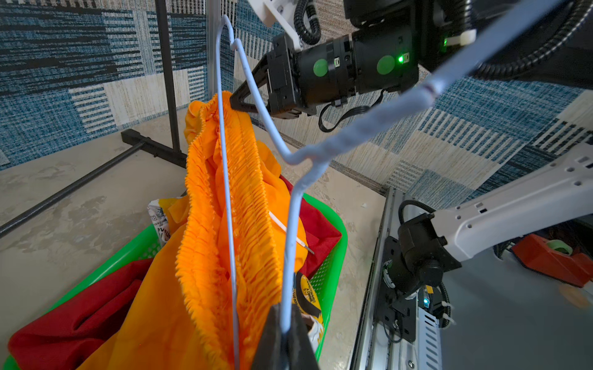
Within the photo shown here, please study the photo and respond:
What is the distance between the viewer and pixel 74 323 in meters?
0.20

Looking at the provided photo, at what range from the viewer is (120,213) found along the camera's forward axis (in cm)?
38.1

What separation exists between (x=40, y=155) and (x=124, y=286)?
47.8cm

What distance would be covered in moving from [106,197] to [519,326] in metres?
0.82

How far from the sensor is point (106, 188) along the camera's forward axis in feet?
1.33

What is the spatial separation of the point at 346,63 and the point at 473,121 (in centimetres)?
48.0

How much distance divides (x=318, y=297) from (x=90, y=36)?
688 millimetres

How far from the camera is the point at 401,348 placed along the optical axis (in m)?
0.33

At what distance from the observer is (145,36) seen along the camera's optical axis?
562 millimetres

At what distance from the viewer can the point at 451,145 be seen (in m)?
0.53

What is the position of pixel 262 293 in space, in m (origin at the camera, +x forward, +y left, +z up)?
(0.109, 0.013, -0.056)

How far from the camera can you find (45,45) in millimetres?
415

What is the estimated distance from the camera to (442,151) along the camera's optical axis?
546 mm

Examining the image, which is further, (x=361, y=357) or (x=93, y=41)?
(x=93, y=41)

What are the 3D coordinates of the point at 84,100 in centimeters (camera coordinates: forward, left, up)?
(50.7, 49.4, 18.2)

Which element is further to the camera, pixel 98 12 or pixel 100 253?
pixel 98 12

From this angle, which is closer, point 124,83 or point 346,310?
point 346,310

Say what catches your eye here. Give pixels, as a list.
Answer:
- pale blue hanger (290, 224)
